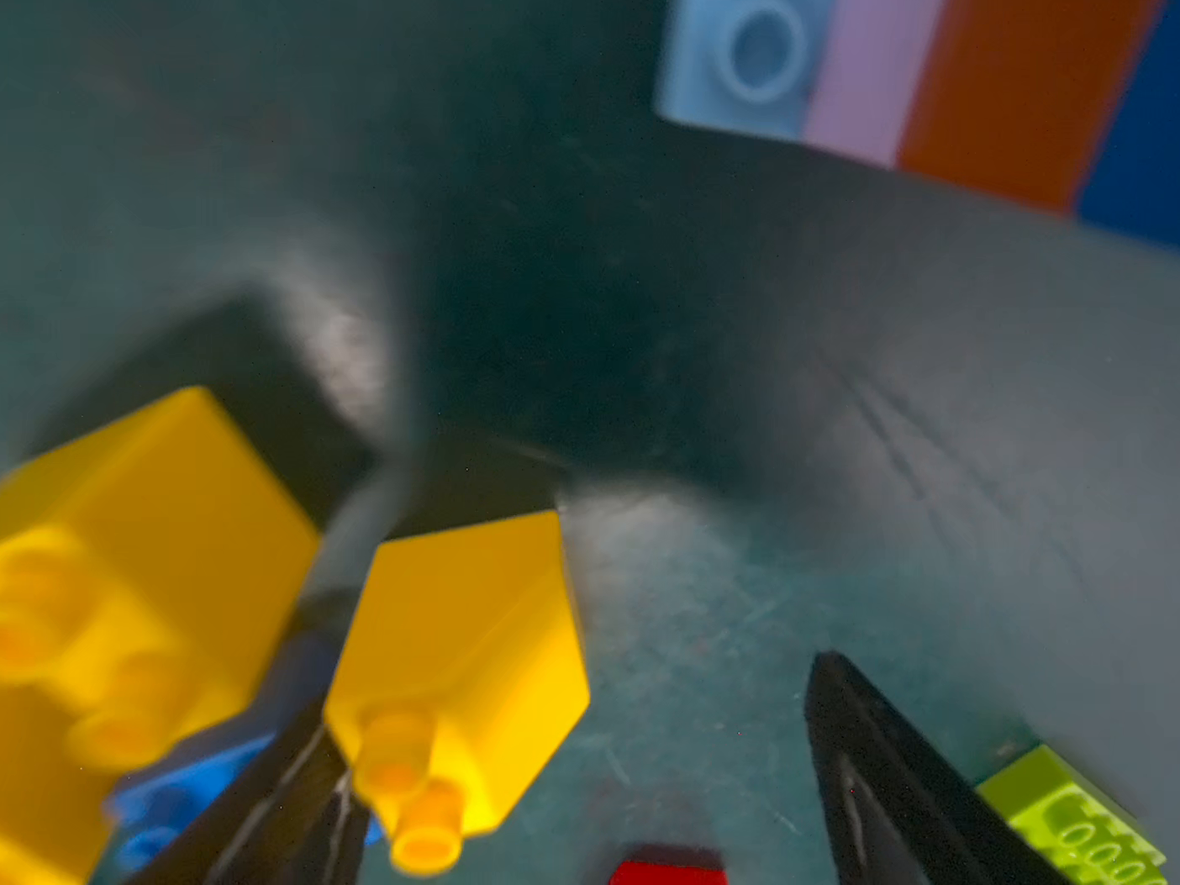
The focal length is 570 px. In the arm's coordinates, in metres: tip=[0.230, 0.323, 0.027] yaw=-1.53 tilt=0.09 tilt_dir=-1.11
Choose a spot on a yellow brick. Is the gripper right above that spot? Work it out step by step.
Yellow brick: pixel (454, 662)
Spot straight below the gripper: (576, 626)
Offset right in the picture ≈ -0.017 m
Offset up in the picture ≈ 0.027 m (measured parallel to the ground, though from here the point appears below the landing spot)
Picture right, in the arm's axes = (cos(yaw), sin(yaw)) = (cos(-1.53), sin(-1.53)) = (0.041, -0.999)
Picture up, in the arm's axes = (-sin(yaw), cos(yaw)) = (0.999, 0.041)
Move = offset right × picture right + offset up × picture up = -0.017 × (0.041, -0.999) + 0.027 × (0.999, 0.041) = (0.026, 0.018) m
Goal = tip + move = (0.230, 0.323) + (0.026, 0.018) = (0.256, 0.341) m
Distance to move = √(0.026² + 0.018²) = 0.032 m
Lined up (within 0.02 m)? 0.032 ≥ 0.02, so no
